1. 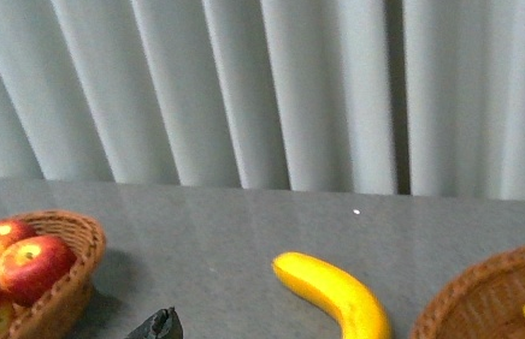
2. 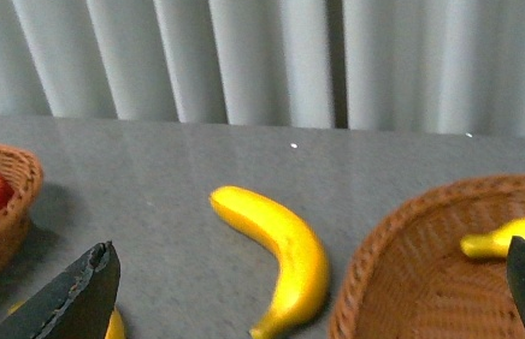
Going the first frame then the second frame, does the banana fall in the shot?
No
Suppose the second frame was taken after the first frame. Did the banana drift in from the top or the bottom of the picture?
The bottom
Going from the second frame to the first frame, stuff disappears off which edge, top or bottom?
Bottom
